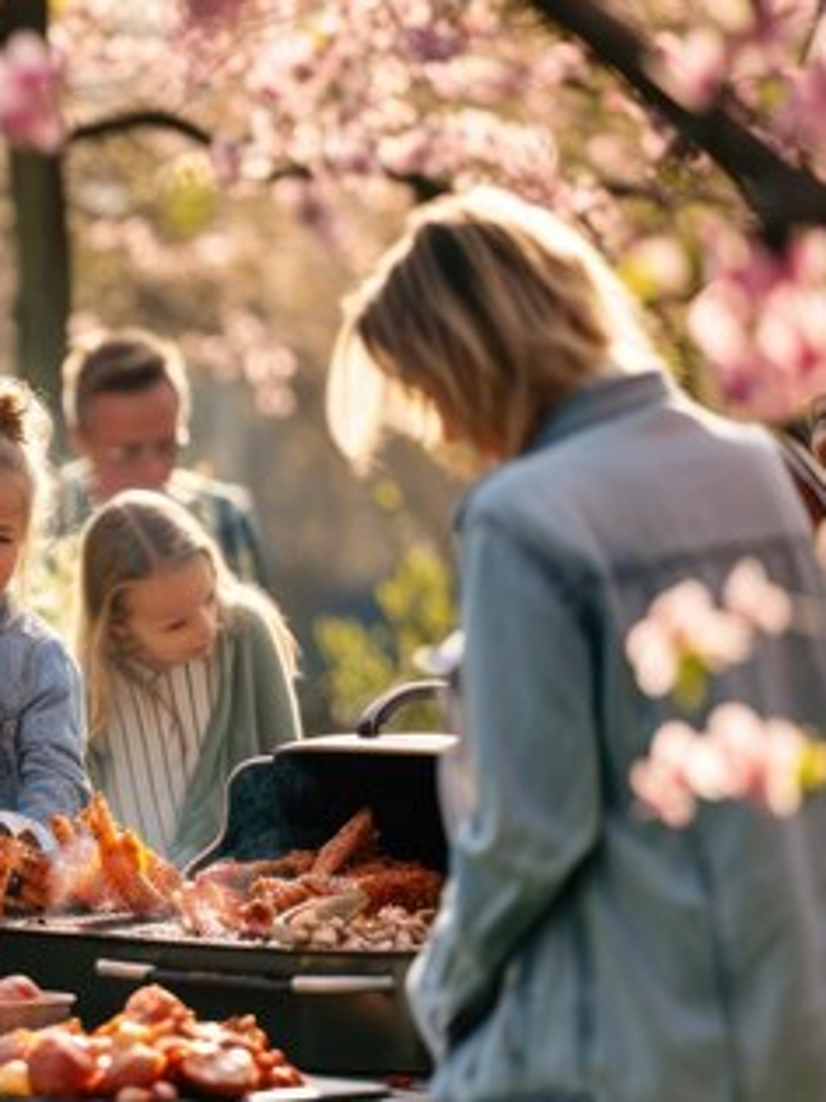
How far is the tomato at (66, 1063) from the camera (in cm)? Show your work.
Opposite edges: (27, 1066), (97, 1066)
Physical span ≈ 9.0 cm
Apparent span = 97 − 27 = 70 px
Focal length ≈ 3450 px
Depth = focal length × physical span / apparent span = 3450 × 9.0 / 70 = 443.6 cm
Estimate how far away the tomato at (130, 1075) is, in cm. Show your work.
Opposite edges: (96, 1081), (165, 1062)
Physical span ≈ 9.3 cm
Apparent span = √((165 − 96)² + (1081 − 1062)²) = 72 px
Depth = focal length × physical span / apparent span = 3450 × 9.3 / 72 = 445.6 cm
